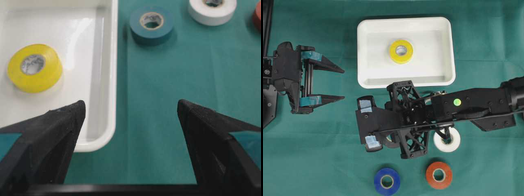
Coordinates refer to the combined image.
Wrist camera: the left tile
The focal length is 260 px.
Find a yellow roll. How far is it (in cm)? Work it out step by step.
Position in the image: (34, 67)
Endpoints: (14, 83), (56, 53)
Size in pixels = sqrt((56 - 14)**2 + (83 - 53)**2) = 52 px
Real size ~ 7.3 cm
Distance from the camera = focal length * real size / size in pixels = 260 * 7.3 / 52 = 36.5 cm
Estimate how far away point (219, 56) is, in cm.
39.5
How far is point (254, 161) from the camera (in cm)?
8.8
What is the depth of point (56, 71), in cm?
37.2
